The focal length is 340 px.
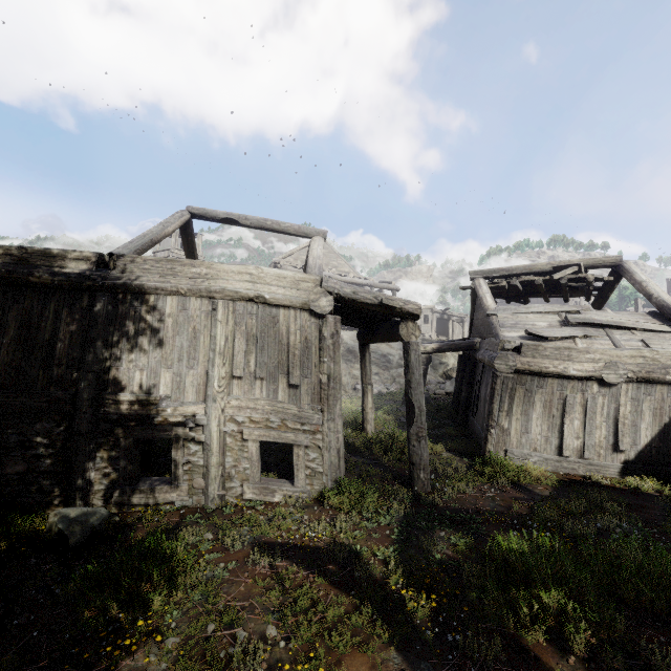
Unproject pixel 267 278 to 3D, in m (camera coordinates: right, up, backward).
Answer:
(-1.51, 1.28, -7.50)

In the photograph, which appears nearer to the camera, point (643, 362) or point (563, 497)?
point (563, 497)

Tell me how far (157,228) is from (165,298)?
370cm

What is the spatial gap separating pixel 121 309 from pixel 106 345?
30.7 inches

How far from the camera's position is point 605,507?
677cm

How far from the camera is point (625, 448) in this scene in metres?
8.29

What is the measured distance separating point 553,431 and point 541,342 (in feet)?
7.84

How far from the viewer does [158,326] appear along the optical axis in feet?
23.1

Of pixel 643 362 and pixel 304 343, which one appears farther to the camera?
pixel 643 362

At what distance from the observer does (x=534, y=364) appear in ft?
29.4

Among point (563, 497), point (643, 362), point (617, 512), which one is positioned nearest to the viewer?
point (617, 512)

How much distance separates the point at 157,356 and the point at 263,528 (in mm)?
3973

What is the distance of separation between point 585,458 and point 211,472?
9101 millimetres

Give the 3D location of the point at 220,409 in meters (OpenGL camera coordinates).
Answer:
(-2.39, -1.54, -6.99)

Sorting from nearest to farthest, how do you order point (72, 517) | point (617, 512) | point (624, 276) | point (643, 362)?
point (72, 517) < point (617, 512) < point (643, 362) < point (624, 276)

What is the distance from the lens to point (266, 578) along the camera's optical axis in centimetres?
467

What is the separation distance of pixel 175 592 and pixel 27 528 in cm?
345

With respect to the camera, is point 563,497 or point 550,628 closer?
point 550,628

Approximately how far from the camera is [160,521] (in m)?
6.11

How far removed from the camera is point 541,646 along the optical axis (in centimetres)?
362

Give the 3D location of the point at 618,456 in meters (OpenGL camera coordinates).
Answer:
(7.08, -3.03, -8.41)

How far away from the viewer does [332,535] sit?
18.9 ft

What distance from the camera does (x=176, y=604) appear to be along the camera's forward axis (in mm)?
4184
